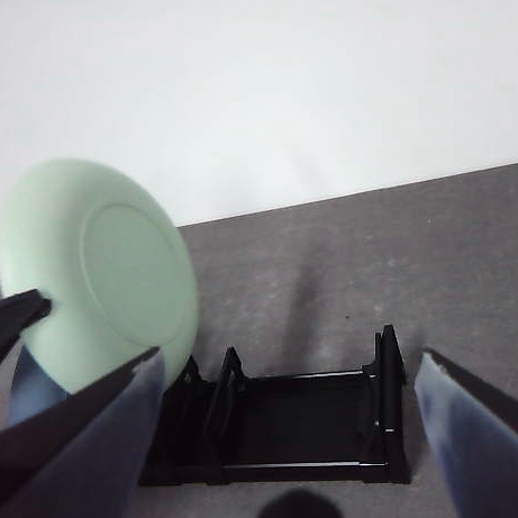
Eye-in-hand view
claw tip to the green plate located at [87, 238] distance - 25.0 cm
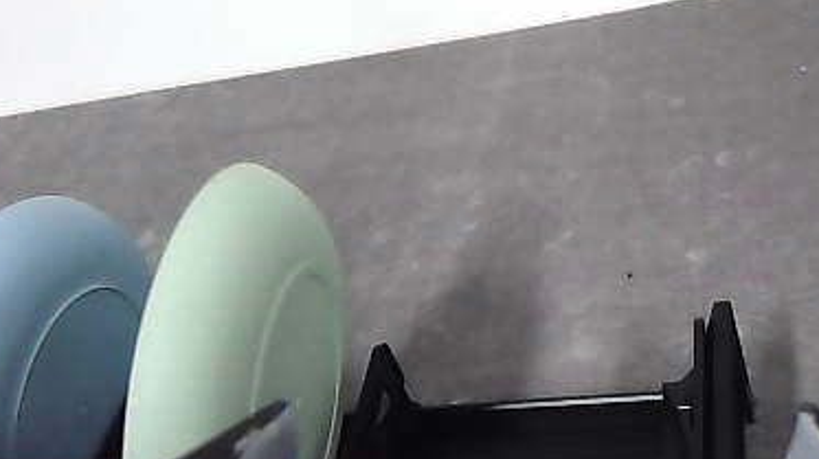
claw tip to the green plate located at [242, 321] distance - 23.3 cm
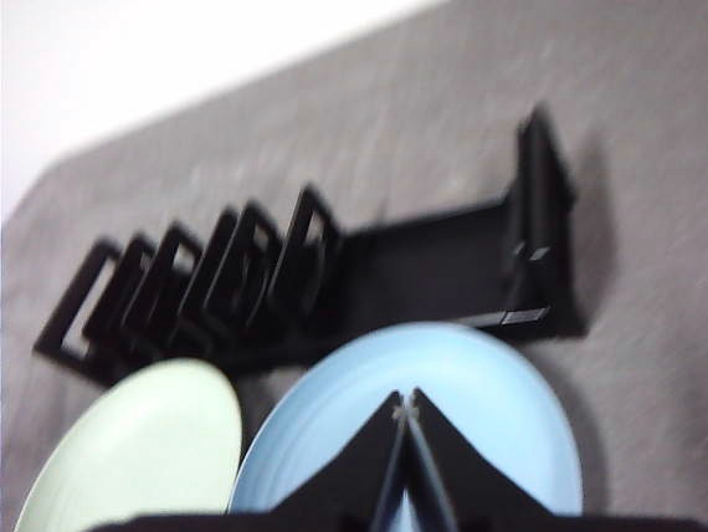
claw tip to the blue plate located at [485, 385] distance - 19.4 cm
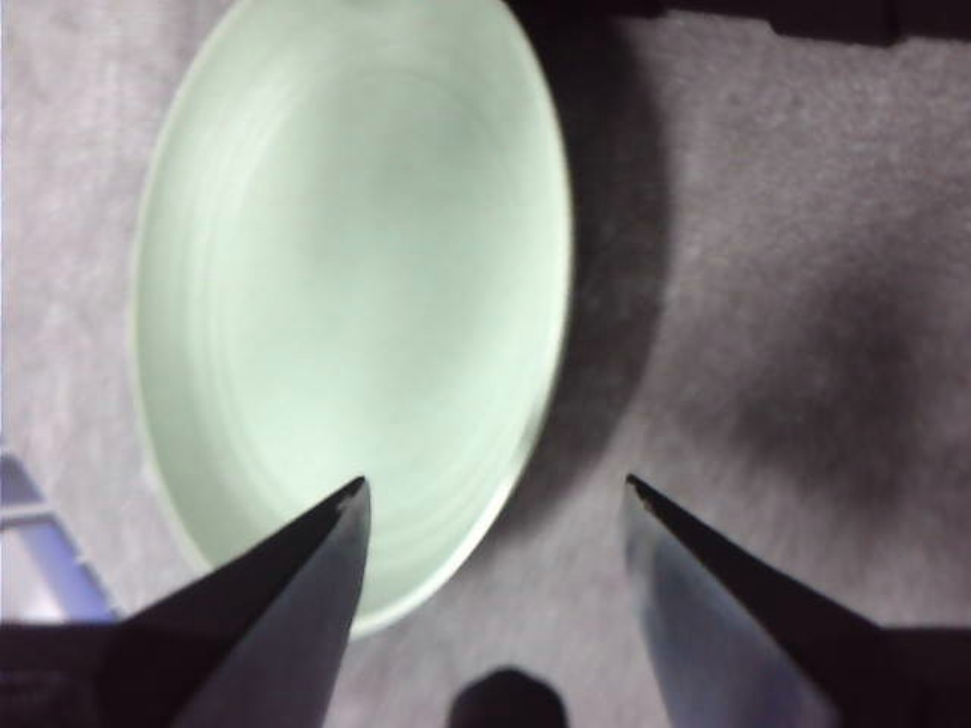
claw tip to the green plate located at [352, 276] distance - 11.4 cm
